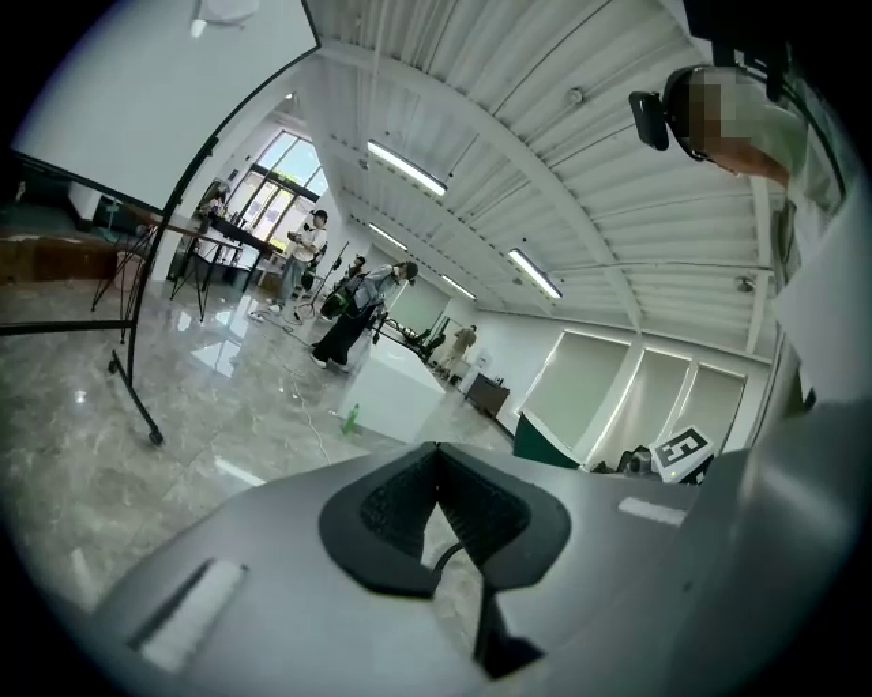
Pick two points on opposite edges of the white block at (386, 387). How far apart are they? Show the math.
Actual size: about 69.6 cm
Edges: (357, 371), (431, 413)
Apparent size = sqrt((431 - 357)^2 + (413 - 371)^2) = 85 px
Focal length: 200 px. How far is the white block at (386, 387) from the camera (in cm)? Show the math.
Distance from the camera = focal length * actual size / apparent size = 200 * 69.6 / 85 = 163.8 cm
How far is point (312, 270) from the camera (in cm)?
299.0
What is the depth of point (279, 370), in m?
1.513
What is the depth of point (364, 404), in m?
1.526
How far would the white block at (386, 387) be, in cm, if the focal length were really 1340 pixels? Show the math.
Distance from the camera = focal length * actual size / apparent size = 1340 * 69.6 / 85 = 1097.2 cm
